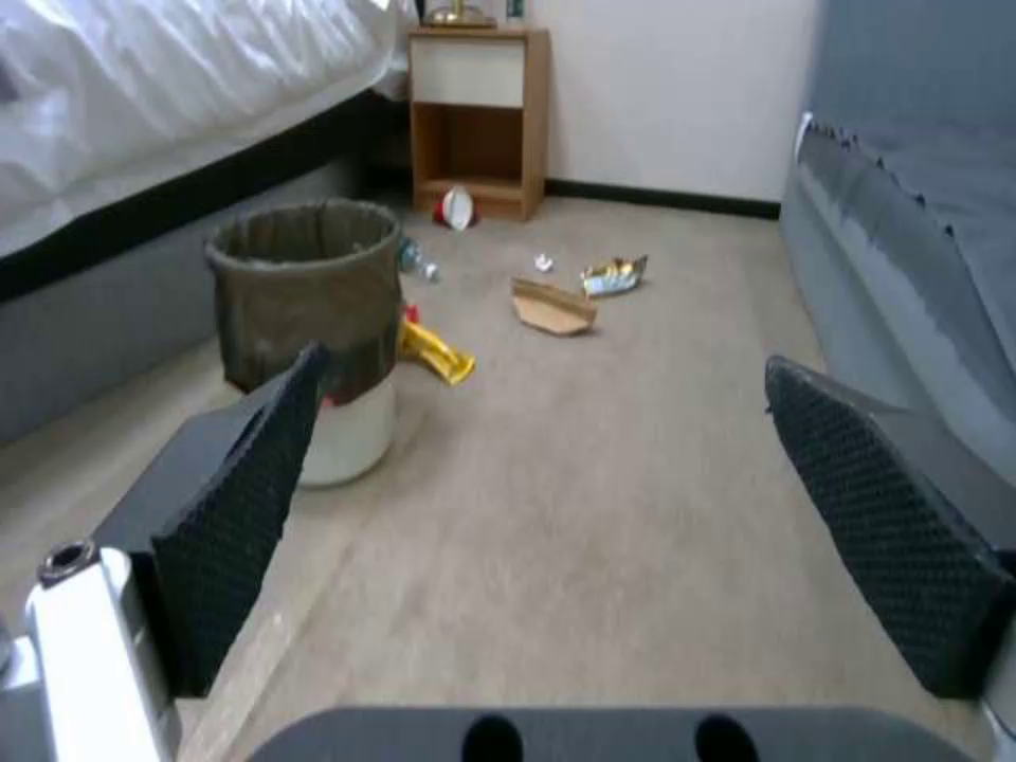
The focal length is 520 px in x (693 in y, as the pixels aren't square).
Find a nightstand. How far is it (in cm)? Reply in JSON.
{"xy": [477, 80], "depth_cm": 150.5}
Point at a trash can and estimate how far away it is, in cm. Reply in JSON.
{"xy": [308, 271], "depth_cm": 59.7}
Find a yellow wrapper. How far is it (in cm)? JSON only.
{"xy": [421, 345], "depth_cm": 97.1}
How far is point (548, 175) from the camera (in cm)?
186.4
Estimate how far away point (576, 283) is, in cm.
130.2
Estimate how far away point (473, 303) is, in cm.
119.7
